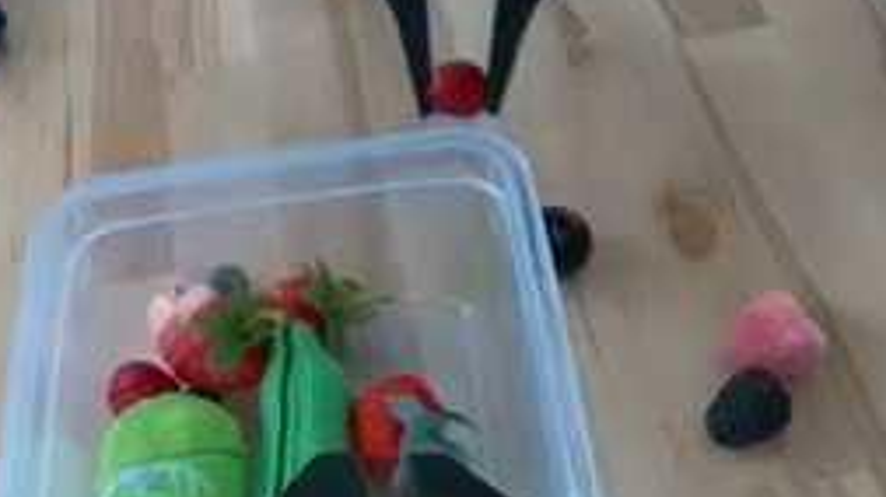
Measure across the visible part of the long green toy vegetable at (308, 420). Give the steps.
Physical size ≈ 3.0 cm
Edge pixels: (262, 417), (349, 423)
Size in pixels = √((349 − 262)² + (423 − 417)²) = 87 px
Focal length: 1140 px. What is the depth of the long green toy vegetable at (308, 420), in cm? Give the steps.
Distance from the camera = focal length × physical size ÷ size in pixels = 1140 × 3.0 ÷ 87 = 39.3 cm
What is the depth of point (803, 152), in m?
0.450
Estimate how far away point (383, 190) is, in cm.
46.5
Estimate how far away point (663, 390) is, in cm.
39.6
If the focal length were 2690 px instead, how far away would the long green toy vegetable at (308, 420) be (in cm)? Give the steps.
Distance from the camera = focal length × physical size ÷ size in pixels = 2690 × 3.0 ÷ 87 = 92.8 cm
